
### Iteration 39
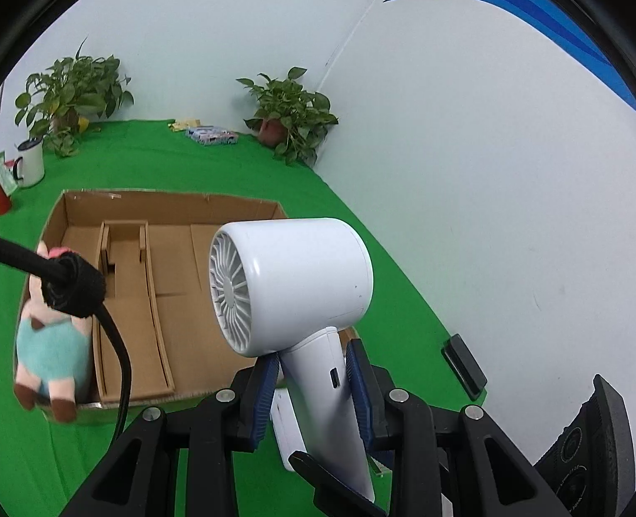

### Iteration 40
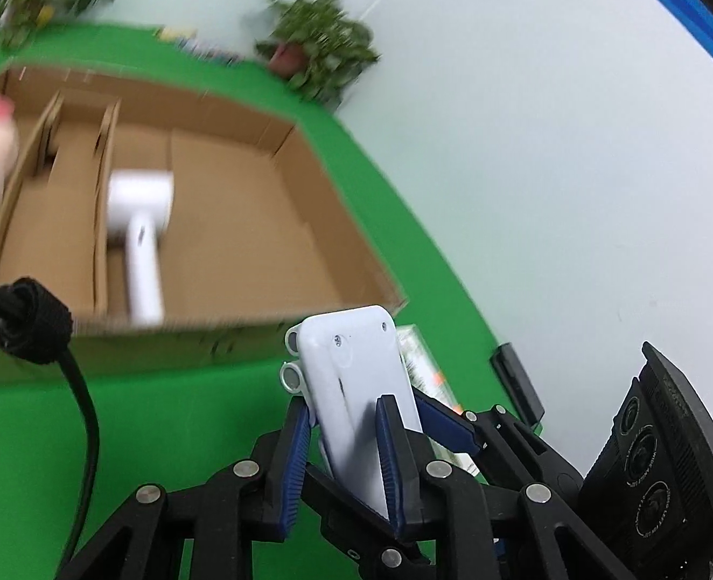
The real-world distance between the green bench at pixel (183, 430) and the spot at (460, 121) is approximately 0.807 m.
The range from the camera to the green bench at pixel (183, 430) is 0.182 m.
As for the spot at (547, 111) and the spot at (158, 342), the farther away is the spot at (547, 111).
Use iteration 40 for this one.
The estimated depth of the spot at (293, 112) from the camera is 0.744 m.
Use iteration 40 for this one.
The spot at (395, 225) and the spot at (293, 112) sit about 0.409 m from each other.
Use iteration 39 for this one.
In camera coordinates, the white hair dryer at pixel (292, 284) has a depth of 0.090 m.
